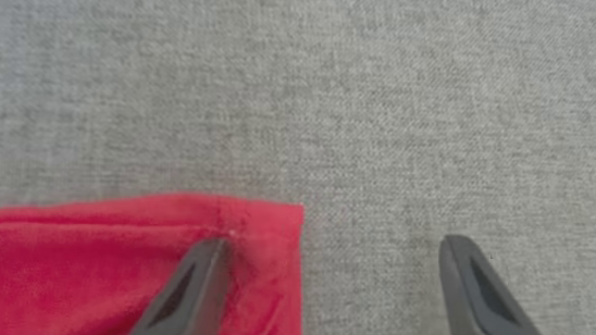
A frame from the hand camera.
The depth at the spot at (328, 0) is 13.0cm.
In camera coordinates, the spot at (320, 49) has a depth of 12.5cm.
The range from the camera to the spot at (20, 20) is 11.3cm.
From the look of it, the spot at (525, 53) is 13.9cm from the camera.
The camera sees the spot at (452, 191) at a depth of 11.9cm.
The segment joining the spot at (452, 191) and the spot at (121, 28) has a length of 7.8cm.
